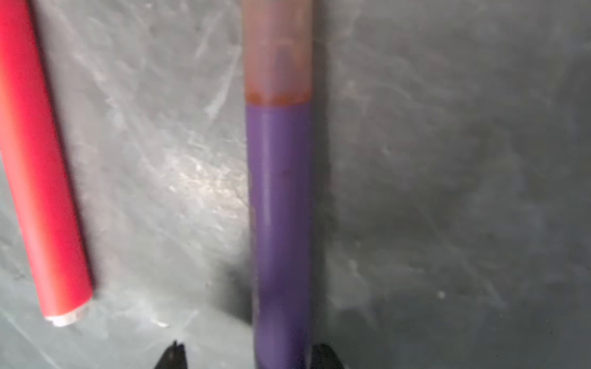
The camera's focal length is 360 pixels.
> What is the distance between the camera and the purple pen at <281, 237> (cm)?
It's about 8.5 cm away.
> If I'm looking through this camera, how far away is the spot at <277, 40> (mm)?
It's about 72 mm away.
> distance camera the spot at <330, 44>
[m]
I'd estimate 0.081 m.
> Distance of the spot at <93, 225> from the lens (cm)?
Roughly 11.4 cm from the viewpoint.
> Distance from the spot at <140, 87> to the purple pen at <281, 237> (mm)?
Somewhere around 55 mm.
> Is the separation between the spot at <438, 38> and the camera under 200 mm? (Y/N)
Y
